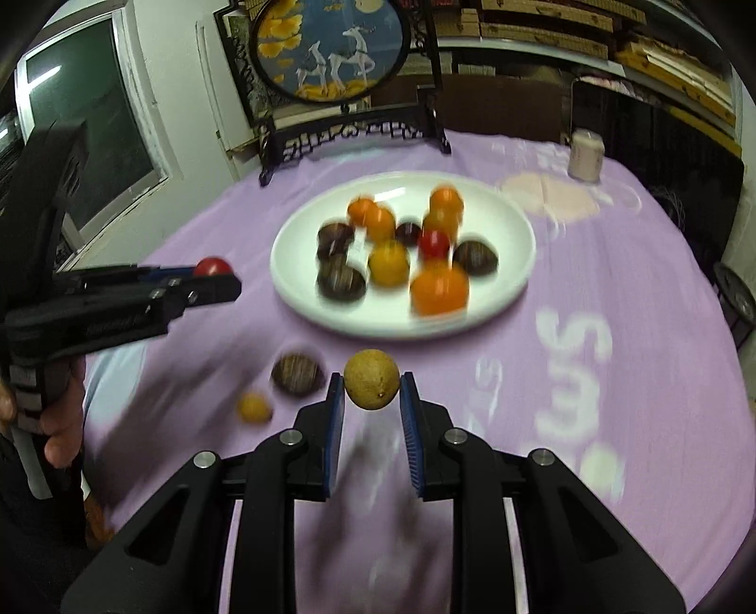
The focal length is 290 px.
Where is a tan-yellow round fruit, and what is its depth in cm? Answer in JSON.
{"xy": [371, 378], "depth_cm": 11.4}
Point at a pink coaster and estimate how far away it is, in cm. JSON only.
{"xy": [548, 199], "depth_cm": 33.4}
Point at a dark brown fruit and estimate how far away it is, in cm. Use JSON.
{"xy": [296, 374], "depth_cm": 18.9}
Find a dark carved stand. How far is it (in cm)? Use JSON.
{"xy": [354, 130], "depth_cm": 52.4}
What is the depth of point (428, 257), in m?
0.251
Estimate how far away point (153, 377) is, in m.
0.220
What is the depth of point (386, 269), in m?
0.231
